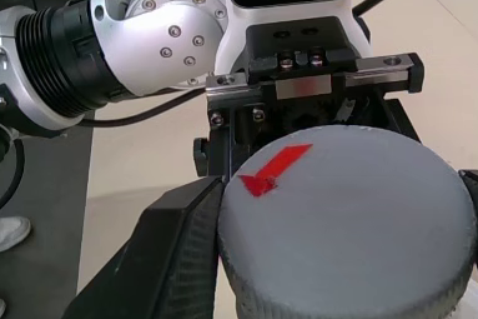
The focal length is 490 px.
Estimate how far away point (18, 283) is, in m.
1.049
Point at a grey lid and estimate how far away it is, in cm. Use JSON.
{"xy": [351, 258], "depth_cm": 8.3}
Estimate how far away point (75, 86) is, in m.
0.249
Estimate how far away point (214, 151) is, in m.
0.152
